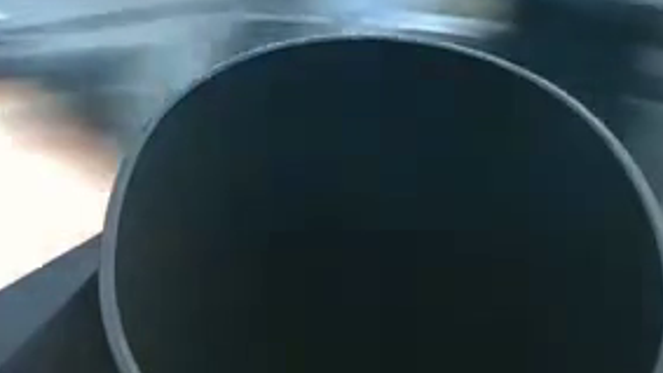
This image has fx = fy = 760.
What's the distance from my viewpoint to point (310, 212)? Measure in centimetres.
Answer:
It's 13.9 cm away.
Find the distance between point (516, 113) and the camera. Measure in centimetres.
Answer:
About 12.1 cm.
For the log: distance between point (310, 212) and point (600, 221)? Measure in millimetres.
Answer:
About 51 mm, straight-line.
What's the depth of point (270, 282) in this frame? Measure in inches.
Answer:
About 5.7 in from the camera.
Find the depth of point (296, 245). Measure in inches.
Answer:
5.6 in, roughly.
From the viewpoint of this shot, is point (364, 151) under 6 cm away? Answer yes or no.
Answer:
No
